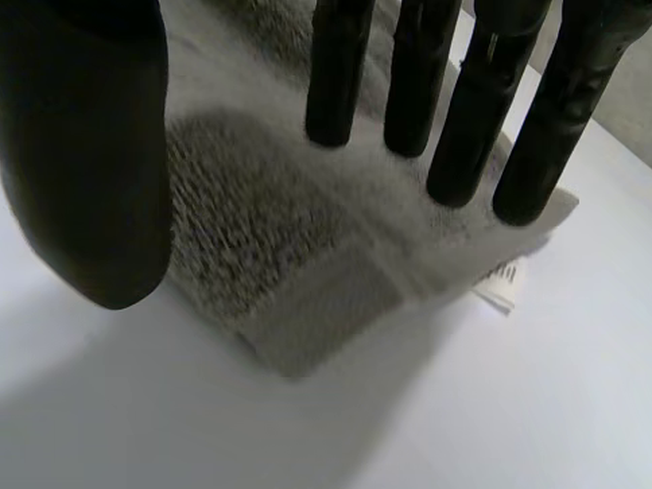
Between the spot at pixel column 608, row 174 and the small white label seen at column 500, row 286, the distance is 24.1 centimeters.
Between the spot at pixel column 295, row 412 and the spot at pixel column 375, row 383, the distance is 4.8 centimeters.
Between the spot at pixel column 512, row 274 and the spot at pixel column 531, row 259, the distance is 2.8 centimeters.
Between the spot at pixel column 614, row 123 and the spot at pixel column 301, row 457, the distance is 52.6 centimeters.
